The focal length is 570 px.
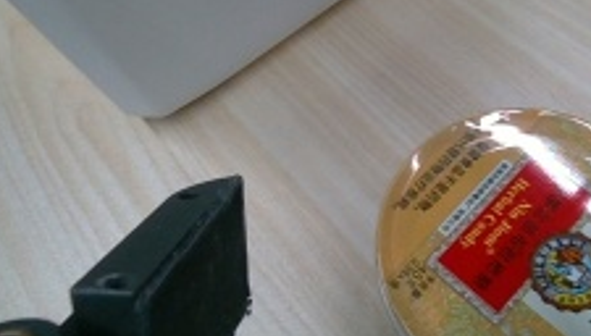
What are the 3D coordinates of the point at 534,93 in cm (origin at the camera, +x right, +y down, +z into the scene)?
(7.3, -2.3, 16.6)

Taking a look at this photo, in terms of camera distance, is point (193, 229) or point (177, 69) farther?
point (177, 69)

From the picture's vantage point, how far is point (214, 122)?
0.188 metres

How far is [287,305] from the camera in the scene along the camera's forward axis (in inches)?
6.13

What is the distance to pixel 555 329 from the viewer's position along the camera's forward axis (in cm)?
11.3

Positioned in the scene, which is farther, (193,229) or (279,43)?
(279,43)

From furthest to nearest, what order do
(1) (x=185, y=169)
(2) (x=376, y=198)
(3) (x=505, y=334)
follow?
(1) (x=185, y=169) > (2) (x=376, y=198) > (3) (x=505, y=334)

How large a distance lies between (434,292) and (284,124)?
7.9 centimetres

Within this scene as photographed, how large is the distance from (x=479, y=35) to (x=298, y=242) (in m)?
0.089

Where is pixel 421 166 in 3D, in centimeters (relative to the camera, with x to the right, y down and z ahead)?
(3.1, 0.0, 13.8)

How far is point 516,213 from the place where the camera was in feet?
0.416

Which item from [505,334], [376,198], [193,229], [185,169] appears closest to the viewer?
[193,229]

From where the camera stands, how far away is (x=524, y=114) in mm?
138

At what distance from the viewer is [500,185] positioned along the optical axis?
13.1cm

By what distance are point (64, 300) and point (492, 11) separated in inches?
6.20

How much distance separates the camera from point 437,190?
0.441ft

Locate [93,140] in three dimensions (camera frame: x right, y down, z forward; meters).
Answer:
(-0.063, -0.009, 0.197)

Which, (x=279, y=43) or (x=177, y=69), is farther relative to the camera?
(x=279, y=43)

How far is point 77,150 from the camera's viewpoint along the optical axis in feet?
0.644

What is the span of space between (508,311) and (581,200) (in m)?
0.032

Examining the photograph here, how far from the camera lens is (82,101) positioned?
8.08 inches

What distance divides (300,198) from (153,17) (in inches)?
2.45

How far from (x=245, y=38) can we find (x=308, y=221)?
59 millimetres
